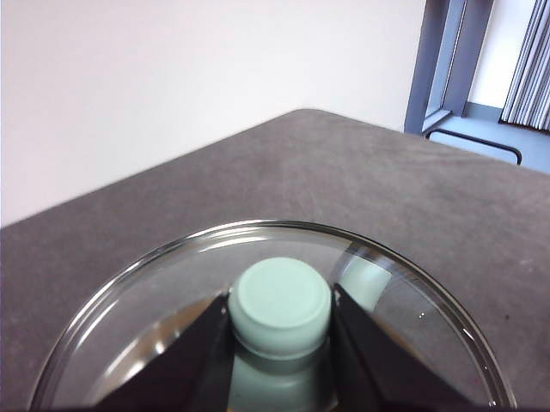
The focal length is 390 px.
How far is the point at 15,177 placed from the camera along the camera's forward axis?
0.489 meters

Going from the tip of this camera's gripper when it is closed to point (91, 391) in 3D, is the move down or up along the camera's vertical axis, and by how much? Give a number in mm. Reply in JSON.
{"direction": "down", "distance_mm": 35}

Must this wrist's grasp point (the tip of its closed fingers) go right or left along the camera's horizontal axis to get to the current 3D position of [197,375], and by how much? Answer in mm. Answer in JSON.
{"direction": "left", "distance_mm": 18}

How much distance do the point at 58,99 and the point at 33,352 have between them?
31.0 cm

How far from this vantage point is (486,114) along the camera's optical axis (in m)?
3.091

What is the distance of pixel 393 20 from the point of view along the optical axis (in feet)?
3.555

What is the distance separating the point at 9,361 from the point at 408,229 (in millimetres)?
451

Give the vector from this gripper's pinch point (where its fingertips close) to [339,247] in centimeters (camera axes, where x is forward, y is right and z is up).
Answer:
(6.5, 2.7, 1.0)

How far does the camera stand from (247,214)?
21.04 inches

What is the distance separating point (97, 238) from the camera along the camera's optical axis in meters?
0.481

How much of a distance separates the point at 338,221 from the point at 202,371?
45.5 centimetres

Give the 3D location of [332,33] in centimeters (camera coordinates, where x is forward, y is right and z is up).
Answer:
(88.8, 11.4, 39.4)

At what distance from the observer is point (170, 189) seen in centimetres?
58.3

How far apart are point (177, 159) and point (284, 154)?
184 millimetres

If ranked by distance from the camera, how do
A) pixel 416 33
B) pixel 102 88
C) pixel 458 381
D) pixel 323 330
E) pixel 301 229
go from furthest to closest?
1. pixel 416 33
2. pixel 102 88
3. pixel 458 381
4. pixel 301 229
5. pixel 323 330

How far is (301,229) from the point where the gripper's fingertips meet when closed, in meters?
0.074

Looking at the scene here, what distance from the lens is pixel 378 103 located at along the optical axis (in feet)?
3.957

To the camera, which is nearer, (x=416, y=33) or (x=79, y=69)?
(x=79, y=69)

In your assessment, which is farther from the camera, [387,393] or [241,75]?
[241,75]

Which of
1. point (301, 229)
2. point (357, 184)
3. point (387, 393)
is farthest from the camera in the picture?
point (357, 184)

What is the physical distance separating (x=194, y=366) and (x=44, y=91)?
51.4cm

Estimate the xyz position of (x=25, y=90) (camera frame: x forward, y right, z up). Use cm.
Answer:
(46.3, -30.3, 13.8)

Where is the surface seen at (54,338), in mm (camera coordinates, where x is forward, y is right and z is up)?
(358, -207, -121)

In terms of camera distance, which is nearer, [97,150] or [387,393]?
[387,393]

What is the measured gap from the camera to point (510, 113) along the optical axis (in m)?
2.988

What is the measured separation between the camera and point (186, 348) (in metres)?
0.085
